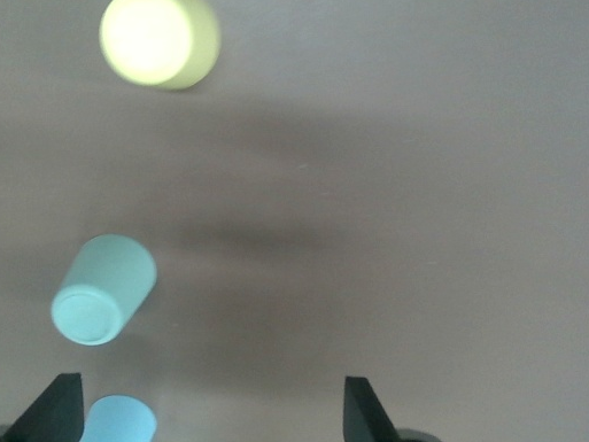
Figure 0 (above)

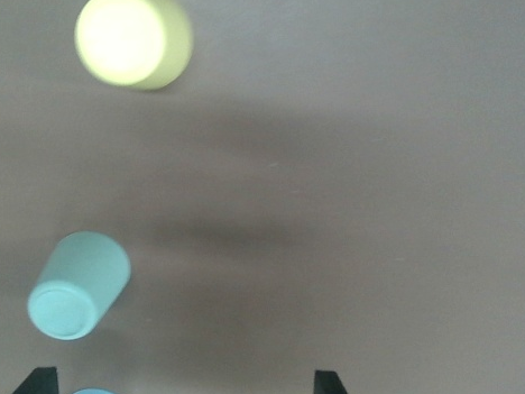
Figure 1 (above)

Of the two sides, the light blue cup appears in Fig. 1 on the left.
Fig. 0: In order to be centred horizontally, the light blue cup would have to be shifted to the right.
